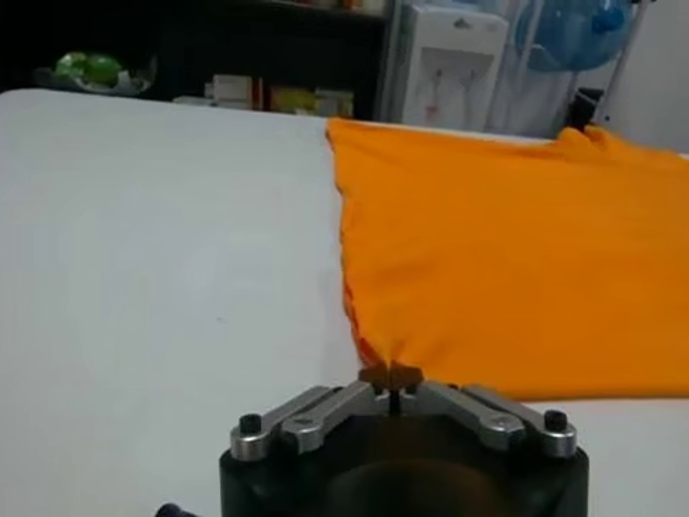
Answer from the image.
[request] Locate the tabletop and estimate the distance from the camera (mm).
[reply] 110,267, 308 mm
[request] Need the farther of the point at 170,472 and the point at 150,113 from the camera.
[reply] The point at 150,113.
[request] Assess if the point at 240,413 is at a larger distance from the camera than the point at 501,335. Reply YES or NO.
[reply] NO.
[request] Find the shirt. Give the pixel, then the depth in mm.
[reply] 574,267, 353 mm
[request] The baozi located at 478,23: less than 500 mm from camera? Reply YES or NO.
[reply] This photo doesn't show any baozi.
